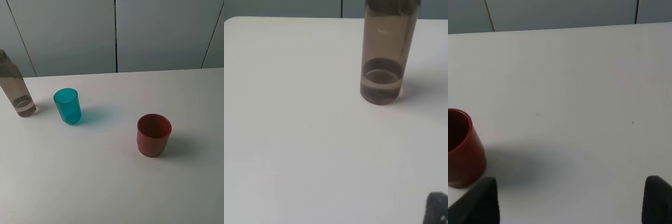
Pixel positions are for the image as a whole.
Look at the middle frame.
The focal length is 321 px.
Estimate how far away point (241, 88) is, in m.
0.543
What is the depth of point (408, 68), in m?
0.554
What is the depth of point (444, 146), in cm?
44.7
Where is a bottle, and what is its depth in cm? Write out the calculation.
Pixel: (386, 53)
Opposite edges: (362, 49), (408, 53)
Apparent size = sqrt((408 - 362)^2 + (53 - 49)^2) = 46 px
True size: about 6.1 cm
Distance from the camera = focal length * true size / apparent size = 321 * 6.1 / 46 = 42.6 cm
